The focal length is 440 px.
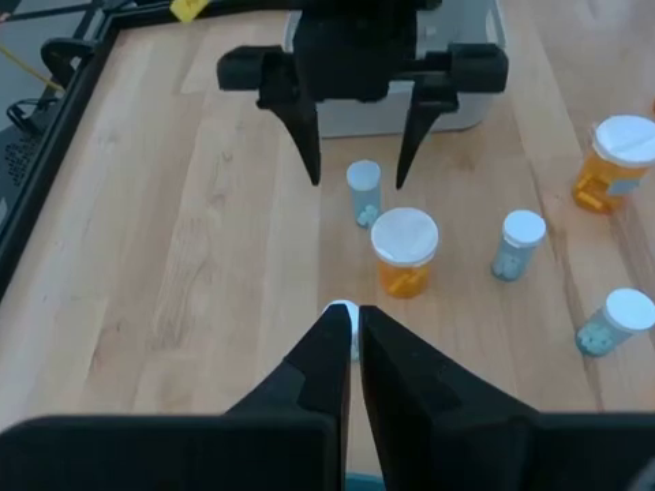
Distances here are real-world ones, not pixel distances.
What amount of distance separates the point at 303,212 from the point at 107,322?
0.643ft

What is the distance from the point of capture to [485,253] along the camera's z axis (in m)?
0.359

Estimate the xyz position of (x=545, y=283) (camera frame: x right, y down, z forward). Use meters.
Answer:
(0.165, 0.029, 0.339)

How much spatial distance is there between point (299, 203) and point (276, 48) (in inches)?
5.89

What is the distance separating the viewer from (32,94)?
6.746 feet

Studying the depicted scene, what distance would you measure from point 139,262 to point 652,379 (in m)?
0.408

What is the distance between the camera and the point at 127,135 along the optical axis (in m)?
0.495

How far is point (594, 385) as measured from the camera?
0.975 ft

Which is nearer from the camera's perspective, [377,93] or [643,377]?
[377,93]

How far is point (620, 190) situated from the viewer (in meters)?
0.339

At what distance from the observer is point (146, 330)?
363 millimetres

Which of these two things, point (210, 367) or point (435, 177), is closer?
point (210, 367)

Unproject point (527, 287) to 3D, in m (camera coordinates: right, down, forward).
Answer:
(0.152, 0.032, 0.340)

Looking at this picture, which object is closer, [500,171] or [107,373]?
[107,373]

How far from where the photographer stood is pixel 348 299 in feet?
1.159

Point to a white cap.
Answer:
[350,306]

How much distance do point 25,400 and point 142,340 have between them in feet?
0.338

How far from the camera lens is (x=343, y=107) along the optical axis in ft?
1.335
